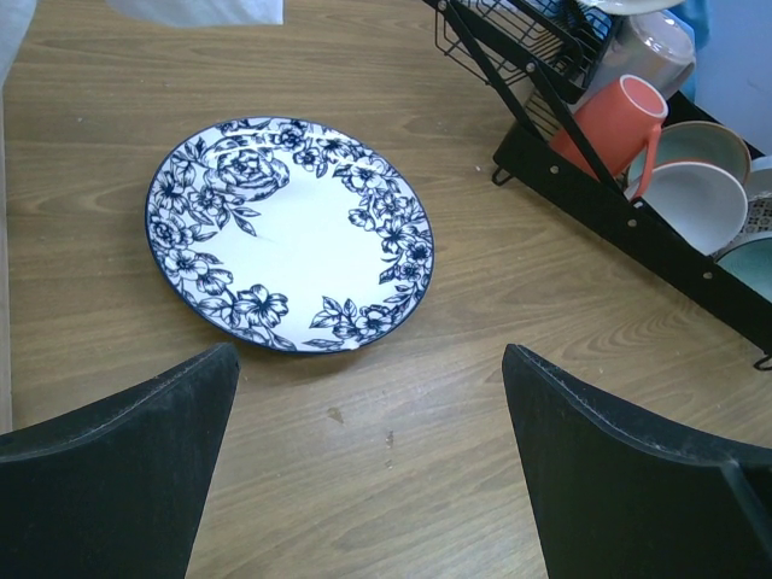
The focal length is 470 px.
Sliding the patterned plate near 287,232 over to the orange mug would move it in the image in this vertical direction: up.
The orange mug lies, in relation to the patterned plate near 287,232, on the right side of it in the image.
